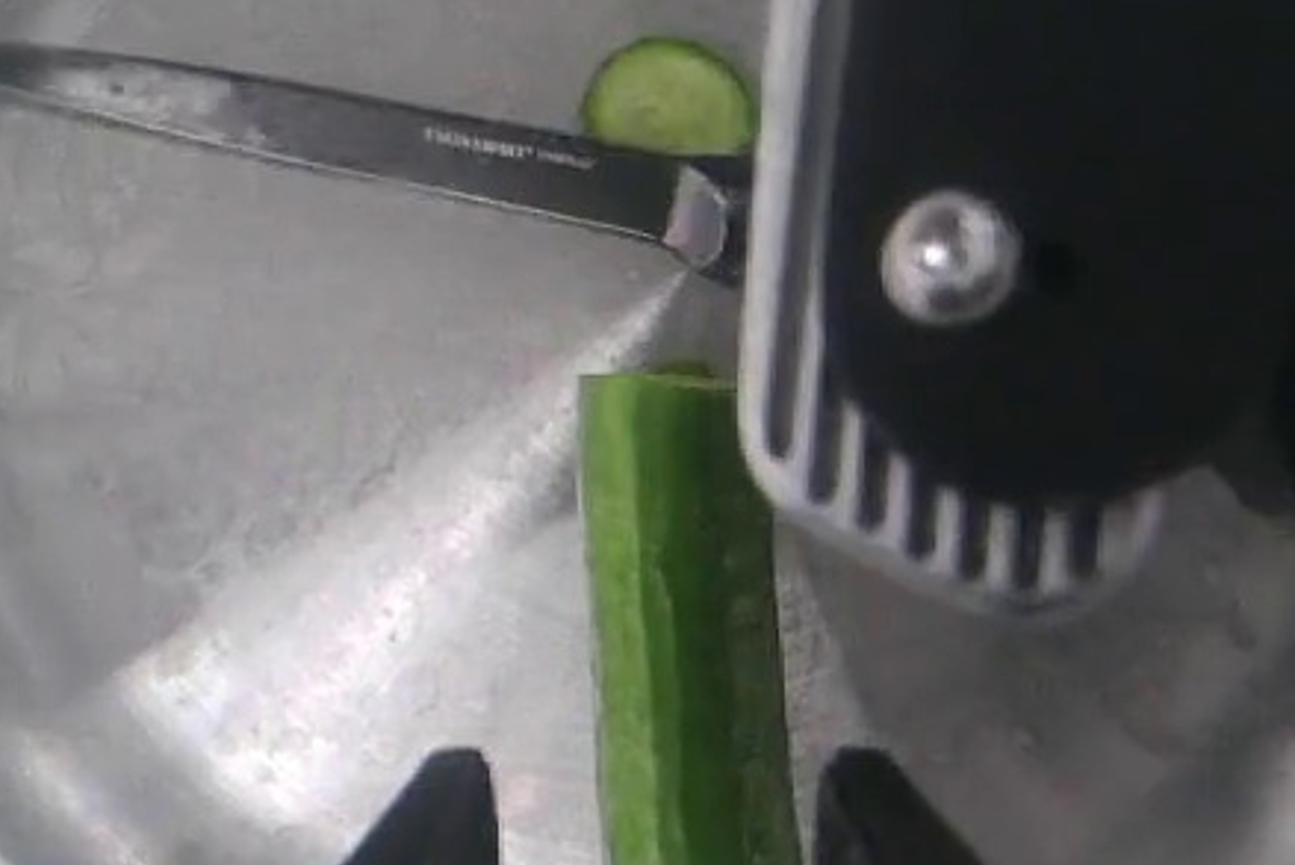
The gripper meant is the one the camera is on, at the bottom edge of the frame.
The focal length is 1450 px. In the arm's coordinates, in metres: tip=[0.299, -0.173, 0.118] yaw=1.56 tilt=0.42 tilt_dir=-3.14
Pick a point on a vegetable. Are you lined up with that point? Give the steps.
Vegetable: pixel (665, 92)
Where the gripper would land: (652, 719)
Error right in the picture ≈ 0.002 m
Error up in the picture ≈ 0.093 m
Picture right, in the arm's axes = (cos(yaw), sin(yaw)) = (cos(1.56), sin(1.56)) = (0.011, 1.000)
Picture up, in the arm's axes = (-sin(yaw), cos(yaw)) = (-1.000, 0.011)
Move = error right * picture right + error up * picture up = 0.002 * (0.011, 1.000) + 0.093 * (-1.000, 0.011) = (-0.093, 0.003) m
New position = tip + move = (0.299, -0.173) + (-0.093, 0.003) = (0.206, -0.170) m
Length of the move = sqrt((-0.093)^2 + 0.003^2) = 0.093 m
Lined up (within 0.02 m)? 0.093 >= 0.02, so no
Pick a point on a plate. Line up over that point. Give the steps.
Plate: pixel (175, 447)
Where the gripper would land: (652, 719)
Error right in the picture ≈ -0.072 m
Error up in the picture ≈ 0.040 m
Picture right, in the arm's axes = (cos(yaw), sin(yaw)) = (cos(1.56), sin(1.56)) = (0.011, 1.000)
Picture up, in the arm's axes = (-sin(yaw), cos(yaw)) = (-1.000, 0.011)
Move = error right * picture right + error up * picture up = -0.072 * (0.011, 1.000) + 0.040 * (-1.000, 0.011) = (-0.041, -0.072) m
New position = tip + move = (0.299, -0.173) + (-0.041, -0.072) = (0.258, -0.245) m
Length of the move = sqrt((-0.041)^2 + (-0.072)^2) = 0.083 m
Already lined up (within 0.02 m)? 0.083 >= 0.02, so no
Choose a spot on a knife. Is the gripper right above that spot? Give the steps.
Knife: pixel (685, 208)
Where the gripper would land: (652, 719)
Error right in the picture ≈ 0.005 m
Error up in the picture ≈ 0.076 m
Picture right, in the arm's axes = (cos(yaw), sin(yaw)) = (cos(1.56), sin(1.56)) = (0.011, 1.000)
Picture up, in the arm's axes = (-sin(yaw), cos(yaw)) = (-1.000, 0.011)
Move = error right * picture right + error up * picture up = 0.005 * (0.011, 1.000) + 0.076 * (-1.000, 0.011) = (-0.076, 0.006) m
New position = tip + move = (0.299, -0.173) + (-0.076, 0.006) = (0.223, -0.167) m
Length of the move = sqrt((-0.076)^2 + 0.006^2) = 0.076 m
Lined up (within 0.02 m)? 0.076 >= 0.02, so no
